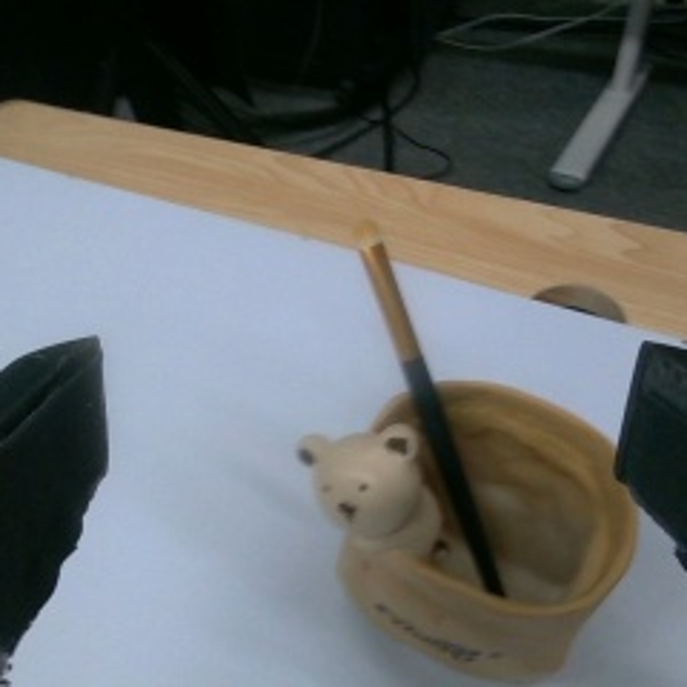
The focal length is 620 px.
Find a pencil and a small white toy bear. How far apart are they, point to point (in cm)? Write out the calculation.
Pencil: pixel (425, 396), depth ≈ 19.3 cm
Small white toy bear: pixel (379, 502), depth ≈ 15.4 cm
Offset across the image ≈ 3.0 cm
Depth offset = 19.3 - 15.4 = 3.9 cm
Total distance = √(offset across the image² + depth offset²) = √(3.0² + 3.9²) = 4.9 cm
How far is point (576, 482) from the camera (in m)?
0.19
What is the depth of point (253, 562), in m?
0.25
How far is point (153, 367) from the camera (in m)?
0.32
